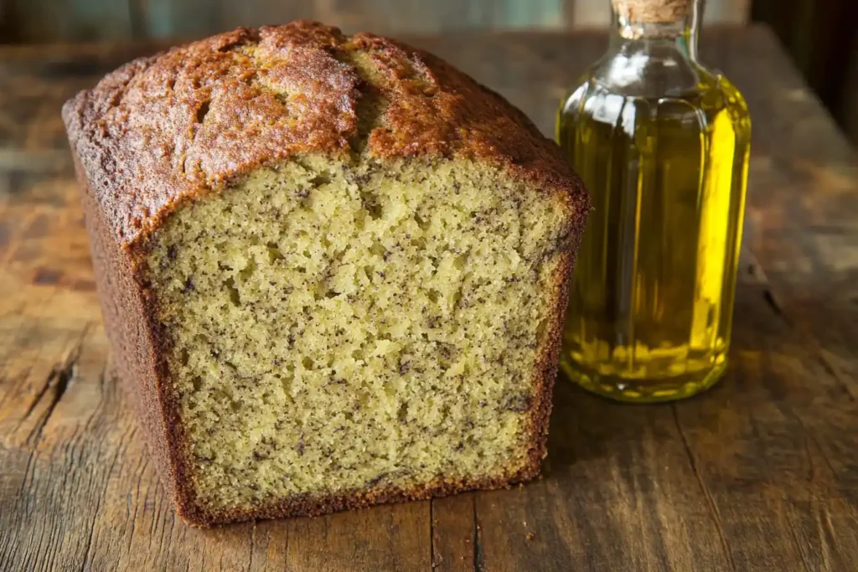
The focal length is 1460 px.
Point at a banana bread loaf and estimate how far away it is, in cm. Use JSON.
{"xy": [324, 270], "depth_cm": 35.7}
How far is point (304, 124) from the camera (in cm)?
35.2
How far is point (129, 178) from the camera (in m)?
0.359
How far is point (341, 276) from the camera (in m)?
0.359
